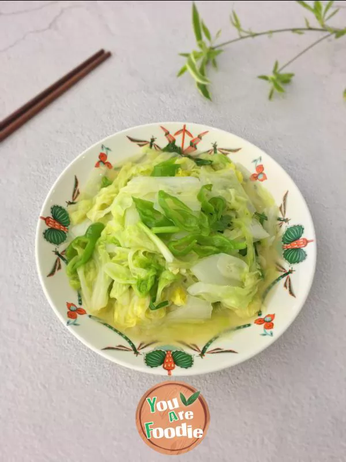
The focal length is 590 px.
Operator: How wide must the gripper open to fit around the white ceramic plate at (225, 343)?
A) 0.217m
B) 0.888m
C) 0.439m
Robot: A
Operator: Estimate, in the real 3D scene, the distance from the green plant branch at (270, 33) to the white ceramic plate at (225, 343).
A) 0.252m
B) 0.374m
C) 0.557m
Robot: B
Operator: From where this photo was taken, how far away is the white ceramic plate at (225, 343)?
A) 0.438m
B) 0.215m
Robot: A
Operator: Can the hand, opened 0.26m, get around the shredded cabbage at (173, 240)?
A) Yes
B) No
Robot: A
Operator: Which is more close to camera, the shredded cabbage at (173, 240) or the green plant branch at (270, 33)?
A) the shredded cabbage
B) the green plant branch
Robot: A
